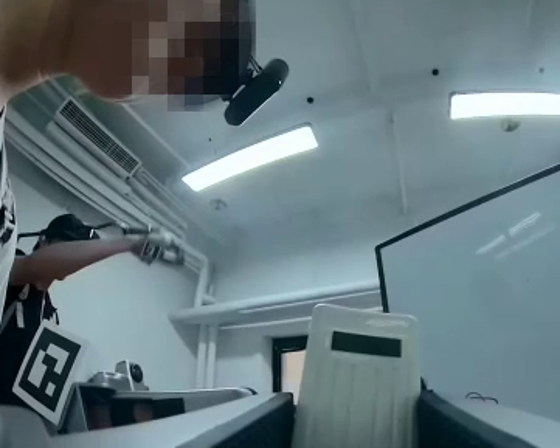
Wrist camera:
A string stretched from the spot at column 193, row 377 to the spot at column 262, row 189 would measure 2.42 meters.
From the viewpoint of this photo, the spot at column 193, row 377 is 2.60 meters away.
The range from the camera to the spot at column 283, row 216 is 3.08 meters.
The spot at column 241, row 351 is at a depth of 2.56 meters.
From the camera's viewpoint, the farther of the spot at column 487, row 239 and the spot at column 262, row 189 is the spot at column 262, row 189.
In this photo, of the spot at column 295, row 259 and the spot at column 477, row 349, the one closer to the camera is the spot at column 477, row 349.
